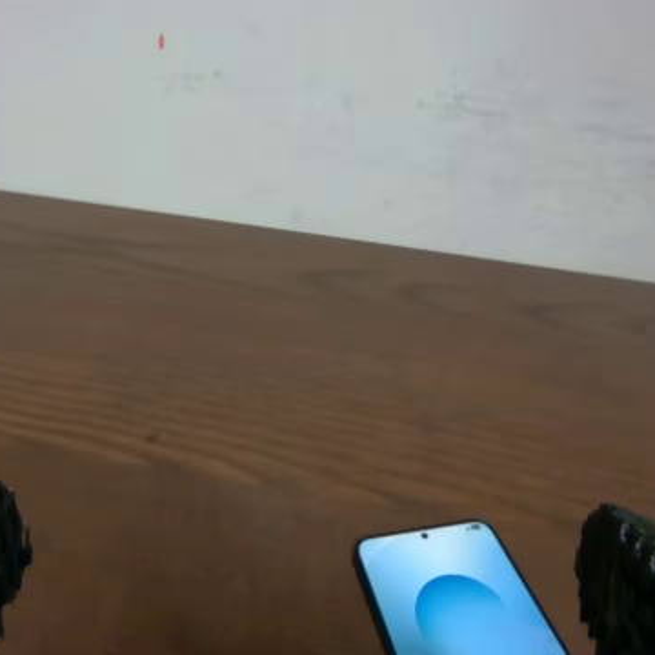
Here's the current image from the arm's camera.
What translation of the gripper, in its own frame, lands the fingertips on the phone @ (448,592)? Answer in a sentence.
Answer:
That's 6.7 cm to the right, 15.2 cm down and 11.6 cm forward.
